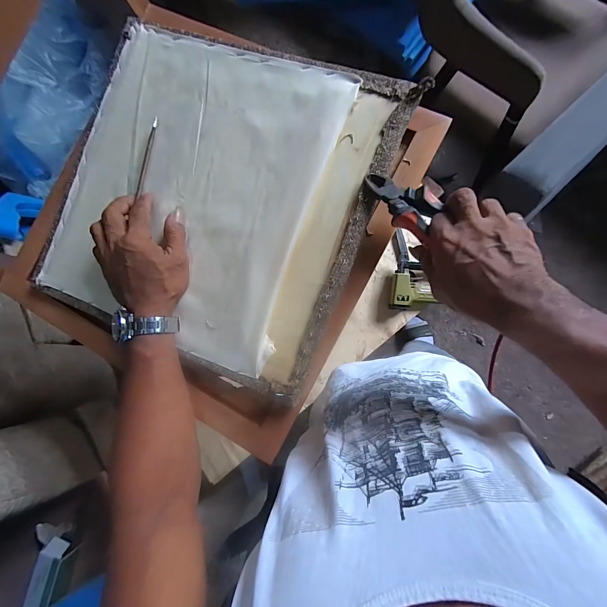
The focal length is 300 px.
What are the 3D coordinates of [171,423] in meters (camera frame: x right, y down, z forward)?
(-0.144, 0.130, 0.322)

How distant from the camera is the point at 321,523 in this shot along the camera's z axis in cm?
23.3

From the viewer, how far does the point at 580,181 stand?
1023 mm

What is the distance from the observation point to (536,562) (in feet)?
0.526

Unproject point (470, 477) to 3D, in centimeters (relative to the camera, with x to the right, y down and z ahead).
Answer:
(12.8, 13.2, 22.6)

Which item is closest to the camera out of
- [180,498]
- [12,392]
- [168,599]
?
[168,599]

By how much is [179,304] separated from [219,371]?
0.098m

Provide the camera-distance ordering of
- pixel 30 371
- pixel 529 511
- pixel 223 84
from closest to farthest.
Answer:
pixel 529 511 → pixel 223 84 → pixel 30 371

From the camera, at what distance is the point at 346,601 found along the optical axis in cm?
17.0

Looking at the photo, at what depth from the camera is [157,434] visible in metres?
0.308

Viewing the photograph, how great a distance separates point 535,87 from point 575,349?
0.719m

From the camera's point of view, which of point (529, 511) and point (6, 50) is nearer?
point (529, 511)

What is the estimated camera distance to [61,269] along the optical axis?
0.405m

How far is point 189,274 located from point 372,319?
1.734ft

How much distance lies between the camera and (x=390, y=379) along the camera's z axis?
0.416 metres

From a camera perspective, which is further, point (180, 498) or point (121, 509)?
point (180, 498)

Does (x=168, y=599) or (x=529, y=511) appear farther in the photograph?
(x=168, y=599)

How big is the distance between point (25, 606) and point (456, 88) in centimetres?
153.6

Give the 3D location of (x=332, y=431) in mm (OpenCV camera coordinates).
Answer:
(35, 156, 359)

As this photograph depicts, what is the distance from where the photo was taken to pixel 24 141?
927 mm

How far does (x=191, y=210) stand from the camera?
1.245 ft

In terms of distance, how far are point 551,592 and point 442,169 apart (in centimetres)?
139.5

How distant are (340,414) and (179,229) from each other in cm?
31.1
